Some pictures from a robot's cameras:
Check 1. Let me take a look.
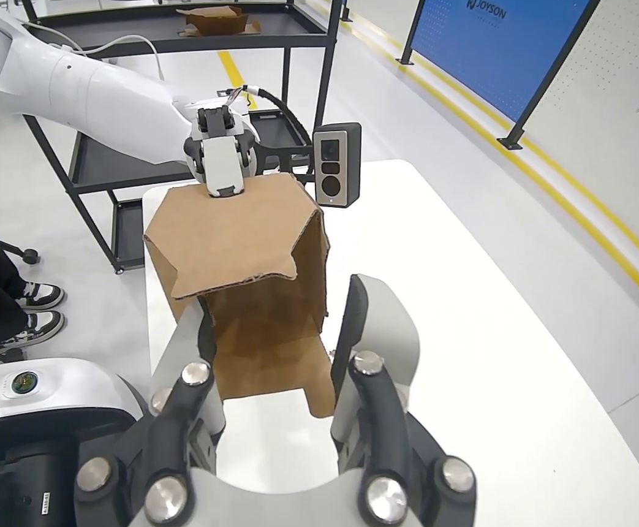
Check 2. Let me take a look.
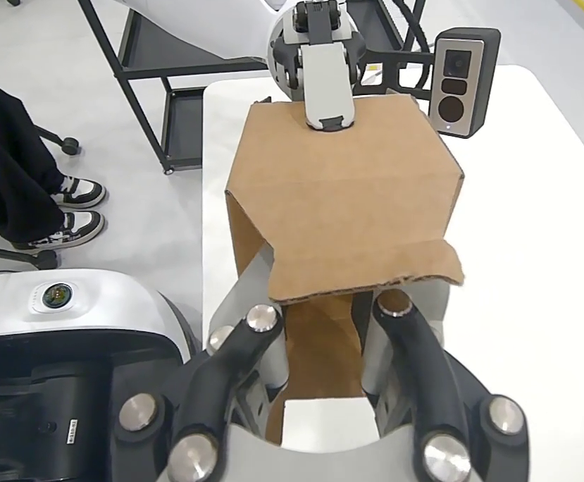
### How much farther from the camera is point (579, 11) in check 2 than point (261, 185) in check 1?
145 cm.

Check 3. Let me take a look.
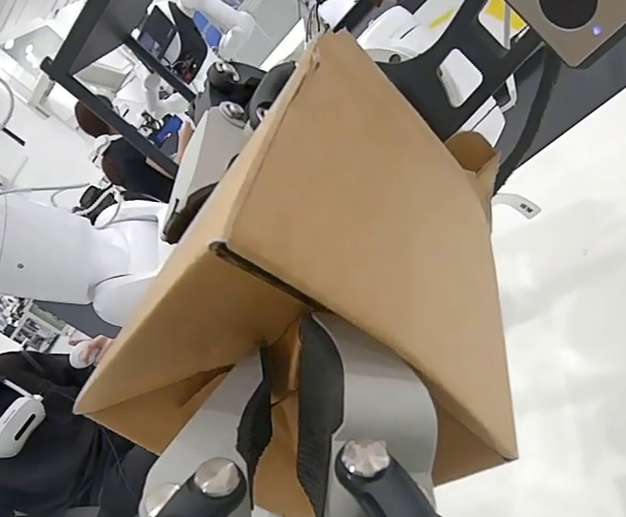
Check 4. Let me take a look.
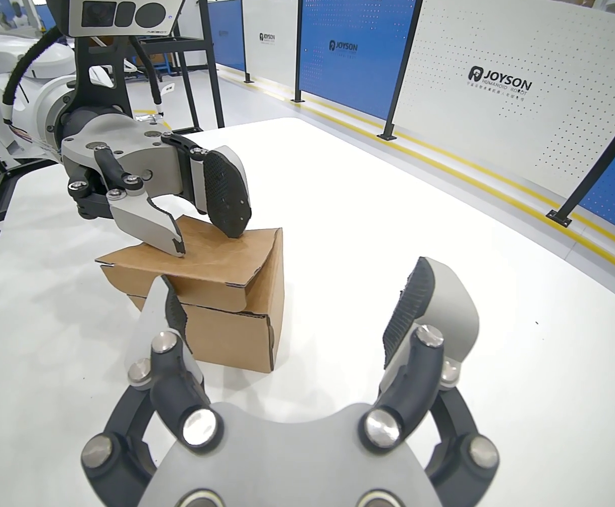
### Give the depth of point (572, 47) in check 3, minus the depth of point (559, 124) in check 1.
-165 cm.

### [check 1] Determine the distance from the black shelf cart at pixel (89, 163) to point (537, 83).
235 cm.

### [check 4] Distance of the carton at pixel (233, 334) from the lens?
16 cm.

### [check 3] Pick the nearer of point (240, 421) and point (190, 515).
Point (190, 515).

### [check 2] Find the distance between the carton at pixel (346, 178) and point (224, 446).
8 cm.

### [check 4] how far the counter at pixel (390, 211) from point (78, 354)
36 cm.

